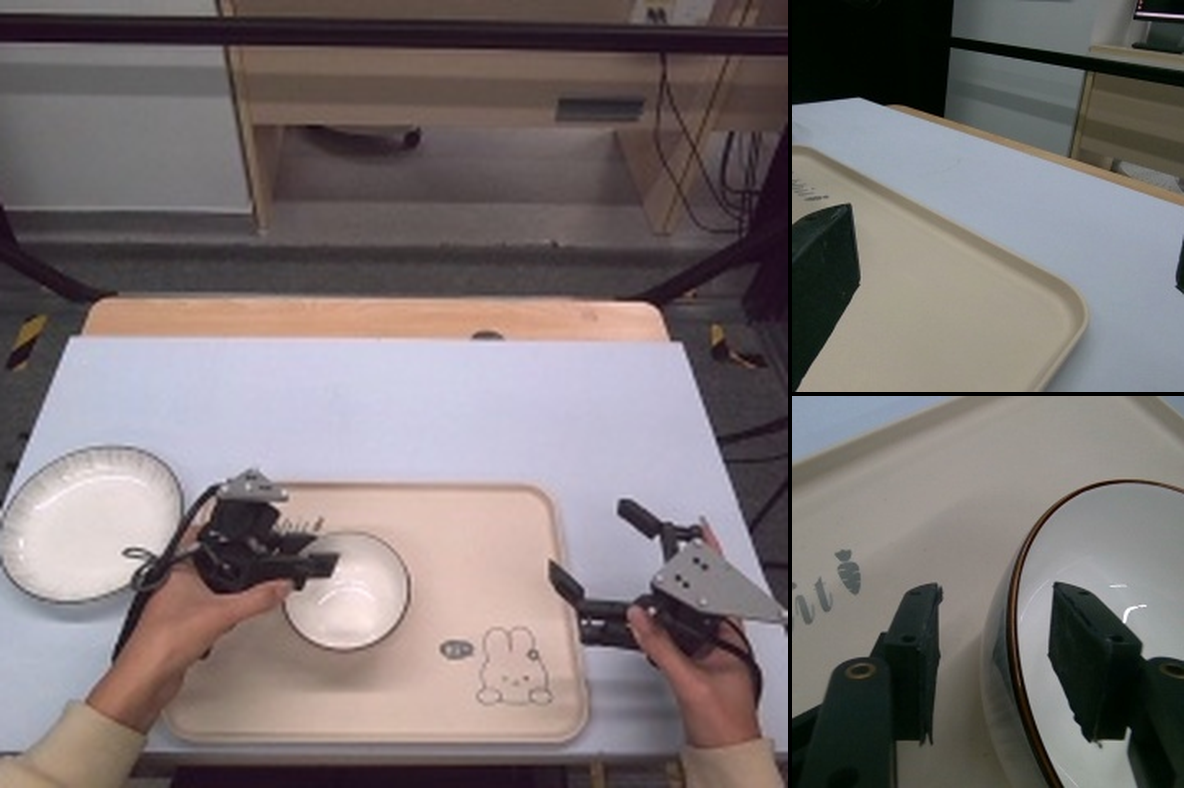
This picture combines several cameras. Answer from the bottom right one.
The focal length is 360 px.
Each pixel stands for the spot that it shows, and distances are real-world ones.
Find the distance between the spot at (941, 665) and the spot at (1036, 663).
Answer:
4.0 cm
What's the distance to the spot at (916, 542) from the camera position?
Answer:
15.4 cm
Compute the depth of the spot at (806, 448) in camera coordinates.
Answer:
15.7 cm
how far is it the spot at (1124, 589) to the spot at (841, 533)
Answer:
11.7 cm
How do the spot at (941, 665) and the spot at (935, 522) compare, which is closer to the camera?
Answer:
the spot at (941, 665)
